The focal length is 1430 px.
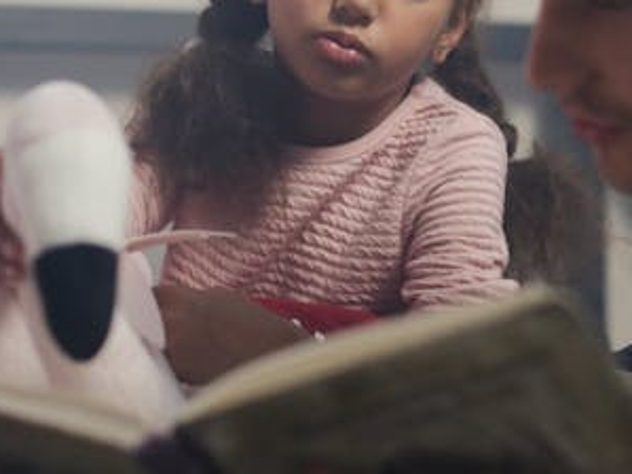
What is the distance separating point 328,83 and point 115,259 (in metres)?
0.53

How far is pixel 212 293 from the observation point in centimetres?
104

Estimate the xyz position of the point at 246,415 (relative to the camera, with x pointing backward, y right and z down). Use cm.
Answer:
(-57, -3, 7)

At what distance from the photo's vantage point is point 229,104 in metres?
1.31

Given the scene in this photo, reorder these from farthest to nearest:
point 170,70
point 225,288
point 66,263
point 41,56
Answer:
point 41,56 → point 170,70 → point 225,288 → point 66,263

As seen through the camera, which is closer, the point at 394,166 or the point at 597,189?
the point at 394,166

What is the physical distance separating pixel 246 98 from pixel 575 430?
79cm

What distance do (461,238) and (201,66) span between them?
332 millimetres

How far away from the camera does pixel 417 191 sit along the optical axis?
4.11 feet

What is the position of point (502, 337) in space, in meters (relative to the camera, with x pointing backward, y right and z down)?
(-0.55, 0.07, 0.04)

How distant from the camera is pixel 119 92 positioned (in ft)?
5.67

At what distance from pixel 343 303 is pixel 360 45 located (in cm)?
22

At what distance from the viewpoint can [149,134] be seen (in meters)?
1.35

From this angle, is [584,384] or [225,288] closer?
[584,384]

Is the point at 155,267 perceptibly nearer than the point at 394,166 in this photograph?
No

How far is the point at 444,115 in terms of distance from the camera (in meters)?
1.30

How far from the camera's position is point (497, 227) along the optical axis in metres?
1.24

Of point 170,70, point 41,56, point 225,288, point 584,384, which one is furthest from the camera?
point 41,56

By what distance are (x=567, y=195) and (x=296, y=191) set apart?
33 cm

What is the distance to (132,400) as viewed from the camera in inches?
33.3

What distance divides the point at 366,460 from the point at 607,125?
0.34m

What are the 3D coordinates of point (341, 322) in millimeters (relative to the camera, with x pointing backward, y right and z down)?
(-1115, 19, 66)

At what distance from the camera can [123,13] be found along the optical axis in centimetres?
166
